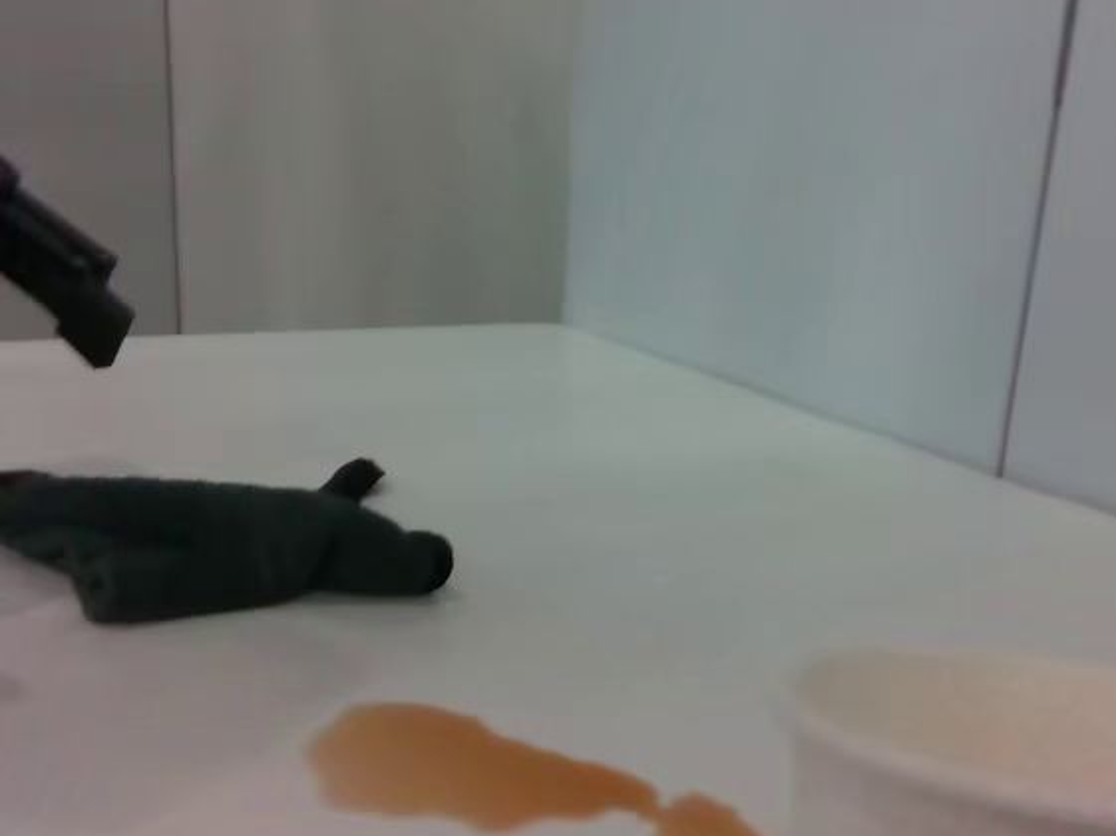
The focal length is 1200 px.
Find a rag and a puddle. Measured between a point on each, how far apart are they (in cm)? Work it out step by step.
Rag: pixel (221, 544), depth ~ 37.2 cm
Puddle: pixel (500, 779), depth ~ 29.8 cm
Difference across the image ~ 10.7 cm
Depth difference = 37.2 - 29.8 = 7.4 cm
Distance = sqrt(difference across the image**2 + depth difference**2) = sqrt(10.7**2 + 7.4**2) = 13.0 cm
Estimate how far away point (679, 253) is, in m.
0.775
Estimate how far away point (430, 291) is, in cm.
133.5
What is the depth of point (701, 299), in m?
0.760
